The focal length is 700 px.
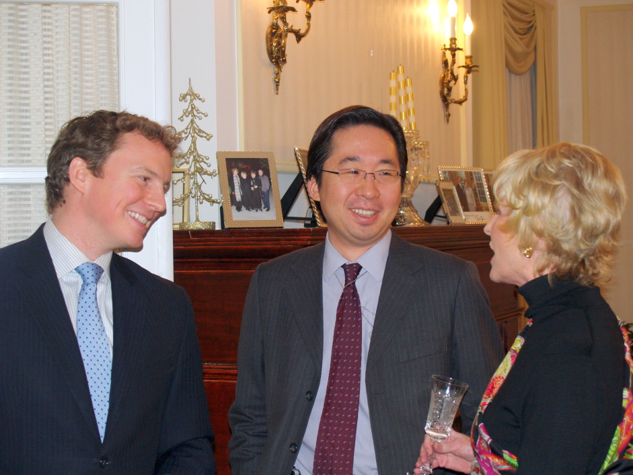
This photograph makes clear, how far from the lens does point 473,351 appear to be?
6.21 ft

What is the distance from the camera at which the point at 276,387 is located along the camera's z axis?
199 centimetres

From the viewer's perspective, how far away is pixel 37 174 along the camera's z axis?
7.47 feet

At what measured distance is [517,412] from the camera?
1.35m

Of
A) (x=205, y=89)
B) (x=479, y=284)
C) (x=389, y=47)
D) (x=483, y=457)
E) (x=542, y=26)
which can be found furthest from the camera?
(x=542, y=26)

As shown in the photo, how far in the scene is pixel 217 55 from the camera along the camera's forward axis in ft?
10.9

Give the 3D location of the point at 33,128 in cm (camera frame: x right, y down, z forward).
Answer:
(-93, -36, 228)

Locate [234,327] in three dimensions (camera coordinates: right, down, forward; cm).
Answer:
(-31, 34, 265)

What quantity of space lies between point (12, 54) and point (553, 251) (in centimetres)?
180

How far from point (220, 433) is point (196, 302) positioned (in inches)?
20.3

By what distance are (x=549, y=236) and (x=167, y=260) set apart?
1.37 metres

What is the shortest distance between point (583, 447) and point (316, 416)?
0.83m

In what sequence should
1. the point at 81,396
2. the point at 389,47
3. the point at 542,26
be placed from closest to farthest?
1. the point at 81,396
2. the point at 389,47
3. the point at 542,26

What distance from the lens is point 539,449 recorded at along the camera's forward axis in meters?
1.27

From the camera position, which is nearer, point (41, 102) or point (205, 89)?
point (41, 102)

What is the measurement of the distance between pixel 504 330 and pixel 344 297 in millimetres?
2109

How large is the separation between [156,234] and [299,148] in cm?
107

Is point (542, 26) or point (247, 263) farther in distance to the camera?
point (542, 26)

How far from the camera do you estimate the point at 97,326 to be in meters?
1.82

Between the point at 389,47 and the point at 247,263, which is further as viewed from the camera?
the point at 389,47

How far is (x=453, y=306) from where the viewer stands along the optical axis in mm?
1945

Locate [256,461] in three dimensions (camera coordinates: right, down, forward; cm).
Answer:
(-17, 65, 201)

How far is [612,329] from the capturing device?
1353 millimetres
